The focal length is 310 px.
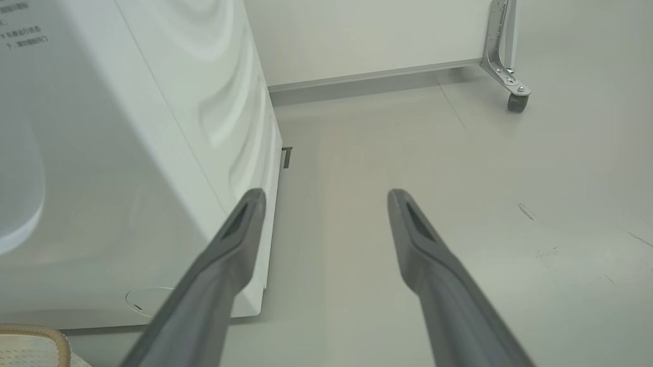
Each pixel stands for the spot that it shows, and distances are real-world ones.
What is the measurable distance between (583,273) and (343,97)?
0.753 m

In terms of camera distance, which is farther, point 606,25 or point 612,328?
point 606,25

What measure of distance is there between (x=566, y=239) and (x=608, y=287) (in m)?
0.090

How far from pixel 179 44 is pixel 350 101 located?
71.2 centimetres

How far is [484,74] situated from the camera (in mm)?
979

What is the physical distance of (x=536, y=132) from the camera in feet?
2.369

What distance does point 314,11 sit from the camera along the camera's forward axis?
2.513 ft

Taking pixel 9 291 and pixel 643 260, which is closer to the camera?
pixel 9 291

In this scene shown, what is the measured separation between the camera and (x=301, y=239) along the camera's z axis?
57.4cm

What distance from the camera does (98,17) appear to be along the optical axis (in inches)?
7.68

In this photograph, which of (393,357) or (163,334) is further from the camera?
(393,357)

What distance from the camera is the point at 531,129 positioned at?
73.2 cm

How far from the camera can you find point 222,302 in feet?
0.238

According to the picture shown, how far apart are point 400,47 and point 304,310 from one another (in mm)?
697

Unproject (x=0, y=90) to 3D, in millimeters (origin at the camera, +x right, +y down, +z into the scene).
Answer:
(-238, -68, 209)

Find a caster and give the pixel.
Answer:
(516,100)

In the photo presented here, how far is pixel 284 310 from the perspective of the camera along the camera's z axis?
1.541 feet

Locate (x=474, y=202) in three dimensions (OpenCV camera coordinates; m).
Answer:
(0.269, 0.036, 0.586)
